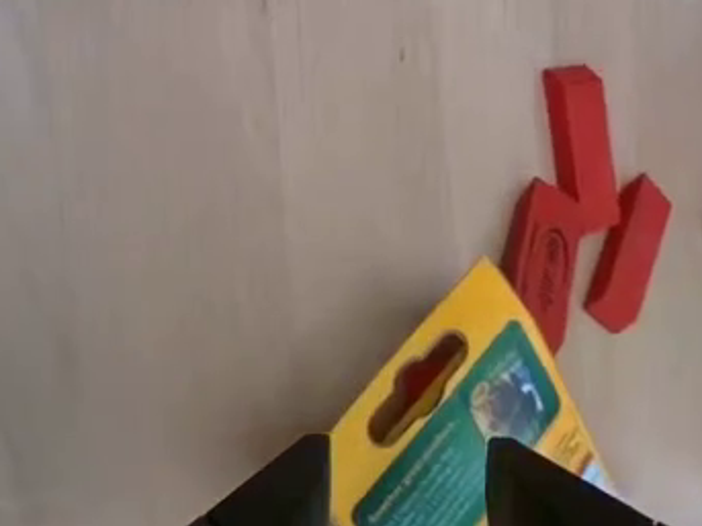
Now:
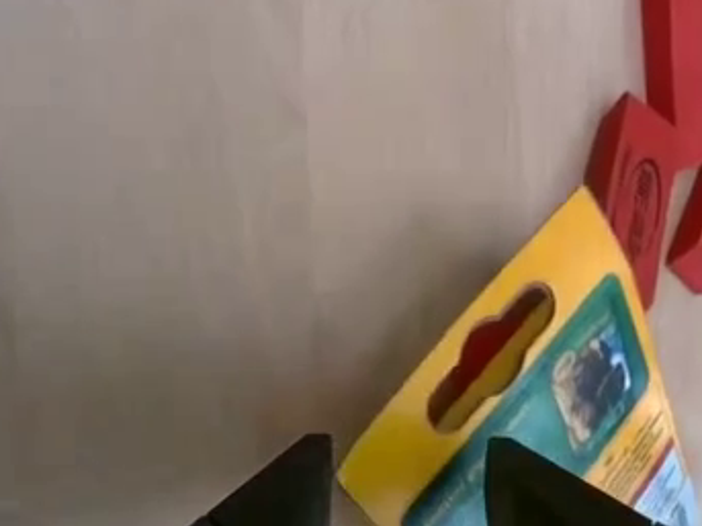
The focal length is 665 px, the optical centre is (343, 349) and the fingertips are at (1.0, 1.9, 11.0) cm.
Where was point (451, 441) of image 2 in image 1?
[388, 452]
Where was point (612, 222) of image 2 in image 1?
[522, 280]
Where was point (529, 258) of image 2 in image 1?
[444, 312]
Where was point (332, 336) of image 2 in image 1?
[307, 363]
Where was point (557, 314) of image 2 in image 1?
[470, 354]
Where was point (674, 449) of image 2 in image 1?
[594, 461]
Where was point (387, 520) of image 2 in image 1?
[341, 514]
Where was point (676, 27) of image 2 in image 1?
[574, 124]
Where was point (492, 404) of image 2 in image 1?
[420, 423]
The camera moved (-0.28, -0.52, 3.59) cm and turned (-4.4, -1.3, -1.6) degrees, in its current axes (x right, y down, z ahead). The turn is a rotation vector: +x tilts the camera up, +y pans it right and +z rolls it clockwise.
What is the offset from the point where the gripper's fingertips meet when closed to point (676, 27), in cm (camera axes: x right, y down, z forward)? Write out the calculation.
In image 1: (574, 124)
Lens distortion: small
Corrected for the turn = (574, 124) rotated by (4.4, 1.3, 1.6) degrees = (605, 70)
Parallax in x = 605 - 676 = -71 px
Pixels from centre = 605 - 343 = 262 px
Depth = (focal length · move right - pixels from centre · move ahead) / parallax = (665 · (-0.28) - 262 · 3.59) / (-71) = (-186.2 - 940.58) / (-71) = -1126.78 / (-71) = 15.9 cm
Right of the camera ≈ 8.1 cm
Down from the camera ≈ -7.8 cm
Offset = (right, down, depth) - fingertips = (8.1, -7.8, 15.9) - (1.0, 1.9, 11.0) = (7.1, -9.7, 4.9) cm
Between the fingers? no
